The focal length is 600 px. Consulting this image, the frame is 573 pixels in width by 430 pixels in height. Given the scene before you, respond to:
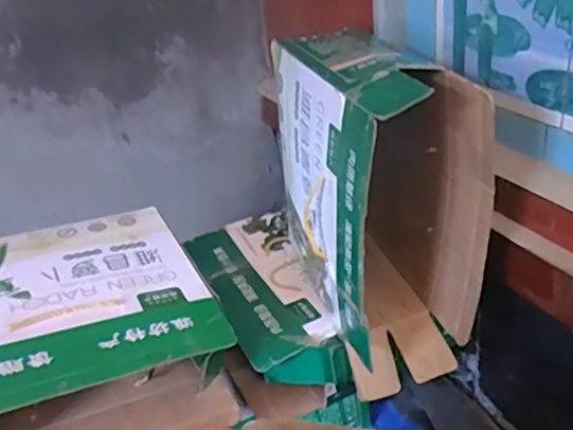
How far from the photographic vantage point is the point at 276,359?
82.6cm

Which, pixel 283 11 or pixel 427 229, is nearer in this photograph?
pixel 427 229

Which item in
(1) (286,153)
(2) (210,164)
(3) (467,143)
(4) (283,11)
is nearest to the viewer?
(3) (467,143)

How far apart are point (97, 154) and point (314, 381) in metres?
0.722

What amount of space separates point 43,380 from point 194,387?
0.218 m

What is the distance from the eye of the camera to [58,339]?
2.209ft

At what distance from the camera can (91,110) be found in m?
1.195

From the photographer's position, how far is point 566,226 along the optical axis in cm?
70.3

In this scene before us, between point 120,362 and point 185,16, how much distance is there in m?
0.767

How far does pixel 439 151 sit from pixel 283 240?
1.241 ft

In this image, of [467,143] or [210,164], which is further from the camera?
[210,164]

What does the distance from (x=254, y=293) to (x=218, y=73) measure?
51.2 cm

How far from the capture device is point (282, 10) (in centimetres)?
115.0

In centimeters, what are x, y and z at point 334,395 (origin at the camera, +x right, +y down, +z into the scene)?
(7.0, 26.6, 88.6)

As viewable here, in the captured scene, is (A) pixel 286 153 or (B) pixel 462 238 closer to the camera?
(B) pixel 462 238

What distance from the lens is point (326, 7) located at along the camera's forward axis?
1.012 meters

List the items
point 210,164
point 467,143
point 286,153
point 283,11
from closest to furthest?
1. point 467,143
2. point 286,153
3. point 283,11
4. point 210,164

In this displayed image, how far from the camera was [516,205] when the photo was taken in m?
0.760

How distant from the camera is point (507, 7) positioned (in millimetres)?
736

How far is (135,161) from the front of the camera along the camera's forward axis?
133.9 cm

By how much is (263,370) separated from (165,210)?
69.6 cm

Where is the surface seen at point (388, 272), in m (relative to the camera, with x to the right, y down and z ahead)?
(0.158, 0.090, 0.935)

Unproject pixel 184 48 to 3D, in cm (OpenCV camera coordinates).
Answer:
(-21.0, -34.5, 125.0)
